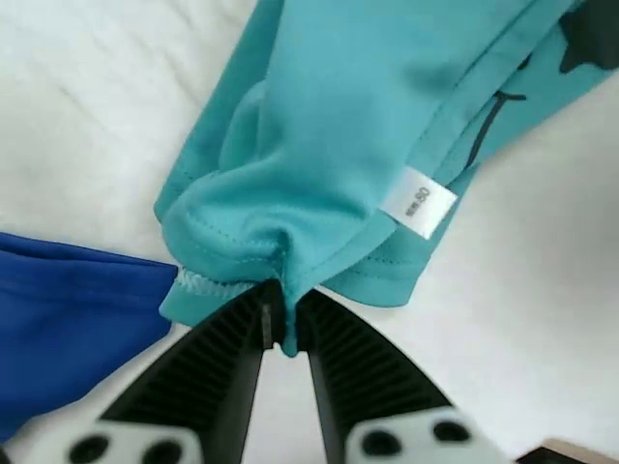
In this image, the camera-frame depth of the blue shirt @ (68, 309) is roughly 174 millimetres.
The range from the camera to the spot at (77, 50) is 153 millimetres.
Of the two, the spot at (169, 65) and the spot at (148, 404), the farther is the spot at (169, 65).
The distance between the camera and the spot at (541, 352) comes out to 169 millimetres.
